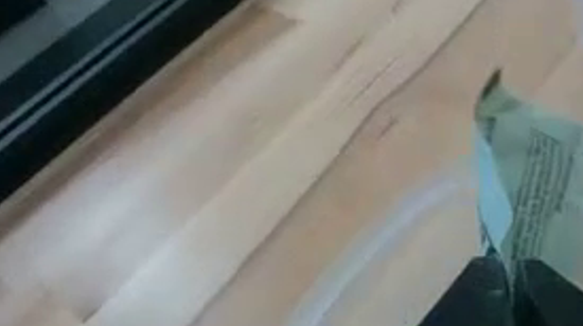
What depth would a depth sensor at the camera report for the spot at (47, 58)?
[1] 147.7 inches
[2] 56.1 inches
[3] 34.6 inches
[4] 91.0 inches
4
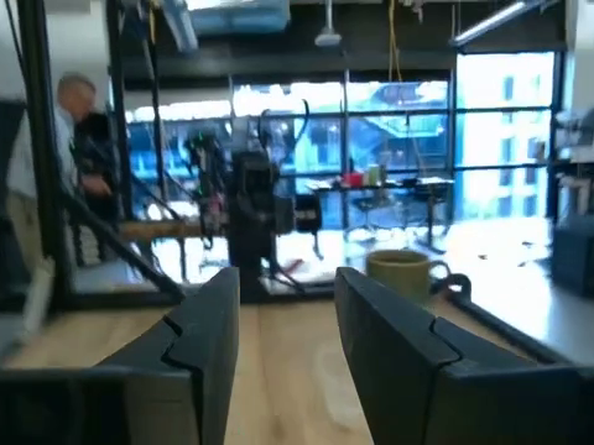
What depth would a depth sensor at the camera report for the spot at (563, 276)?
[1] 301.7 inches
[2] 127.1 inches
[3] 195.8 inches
2
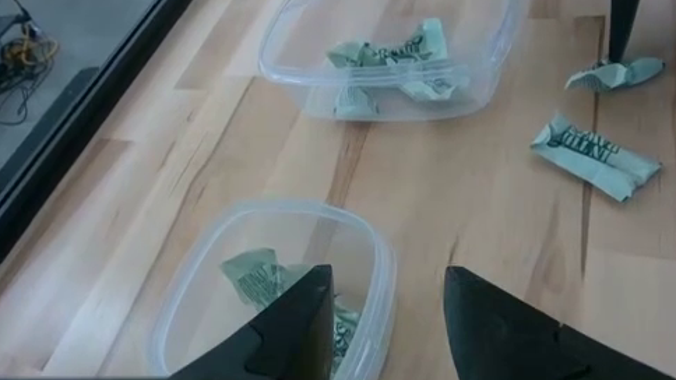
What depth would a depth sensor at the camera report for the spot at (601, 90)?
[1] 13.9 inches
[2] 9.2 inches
2
